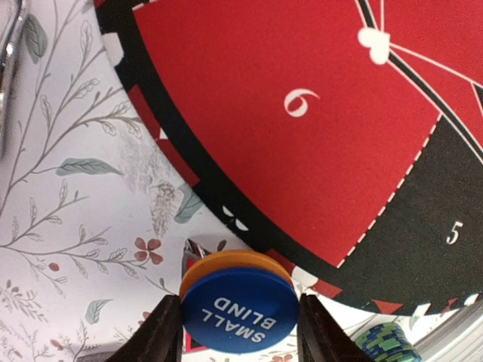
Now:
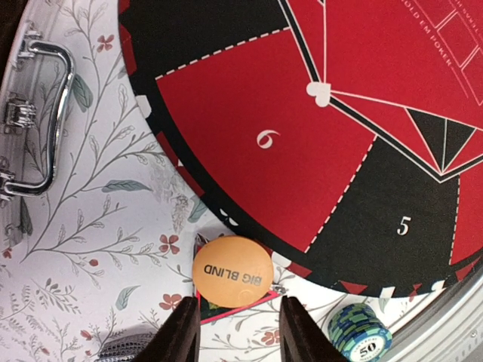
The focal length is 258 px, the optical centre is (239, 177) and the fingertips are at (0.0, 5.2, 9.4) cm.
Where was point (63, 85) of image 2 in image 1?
[12, 28]
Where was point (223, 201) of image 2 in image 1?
[228, 195]
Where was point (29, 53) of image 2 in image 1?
out of view
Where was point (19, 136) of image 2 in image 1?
out of view
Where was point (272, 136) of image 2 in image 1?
[307, 98]
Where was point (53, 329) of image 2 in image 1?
[22, 334]
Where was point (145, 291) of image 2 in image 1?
[119, 306]
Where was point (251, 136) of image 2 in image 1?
[276, 97]
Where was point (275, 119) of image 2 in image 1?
[312, 74]
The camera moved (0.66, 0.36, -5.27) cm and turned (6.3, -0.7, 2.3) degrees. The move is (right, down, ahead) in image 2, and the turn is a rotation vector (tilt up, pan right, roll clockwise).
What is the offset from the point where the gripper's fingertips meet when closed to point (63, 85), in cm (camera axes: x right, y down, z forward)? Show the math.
In image 1: (12, 28)
Lens distortion: too large to triangulate
Estimated depth ≈ 13.2 cm
Right of the camera ≈ -11.3 cm
Down from the camera ≈ -5.9 cm
From the fingertips = (right, down, depth) − fingertips = (-11.3, -5.9, 13.2) − (0.0, 5.2, 9.4) = (-11.3, -11.1, 3.8) cm
Between the fingers? no
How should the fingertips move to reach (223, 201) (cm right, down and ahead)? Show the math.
In image 1: (228, 195)
Lens distortion: small
Without the rotation = (228, 195) rotated by (-6.3, 0.7, -2.3) degrees = (232, 224)
Disparity in y = 224 − 201 = 23 px
Pixels from centre = 224 − 177 = 47 px
Depth = (focal length × move down − pixels from centre × move ahead) ÷ disparity = (258 × 0.36 − 47 × (-5.27)) ÷ 23 = (92.88 − (-247.69)) ÷ 23 = 340.57 ÷ 23 = 14.8 cm
Right of the camera = (x − centre x) × depth ÷ focal length = (223 − 239) × 14.8 ÷ 258 = -0.9 cm
Down from the camera = (y − centre y) × depth ÷ focal length = (201 − 177) × 14.8 ÷ 258 = 1.4 cm
From the fingertips = (right, down, depth) − fingertips = (-0.9, 1.4, 14.8) − (0.0, 5.2, 9.4) = (-0.9, -3.8, 5.4) cm
Between the fingers? no
